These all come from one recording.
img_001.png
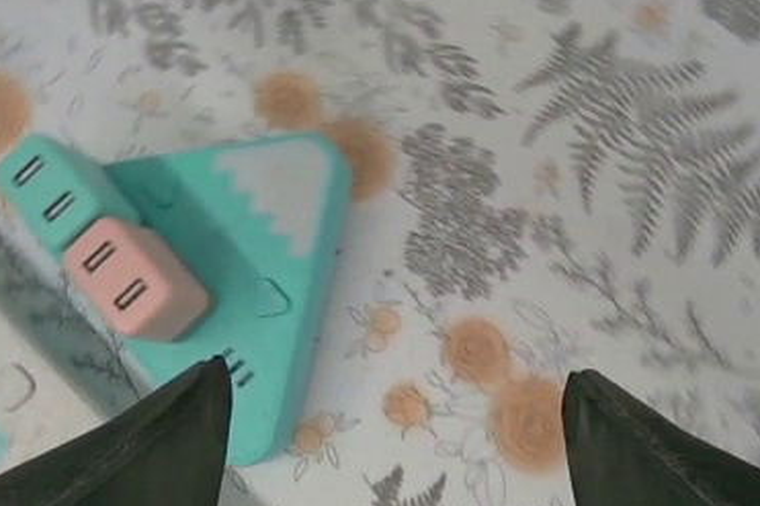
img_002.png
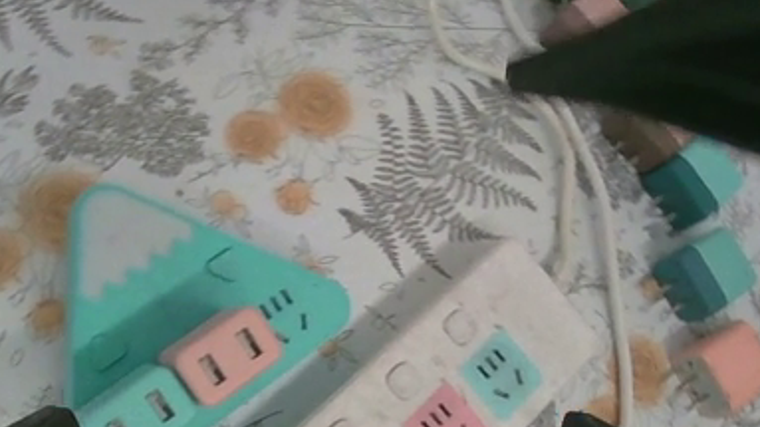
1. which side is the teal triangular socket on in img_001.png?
Left.
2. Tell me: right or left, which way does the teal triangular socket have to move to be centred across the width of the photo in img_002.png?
Right.
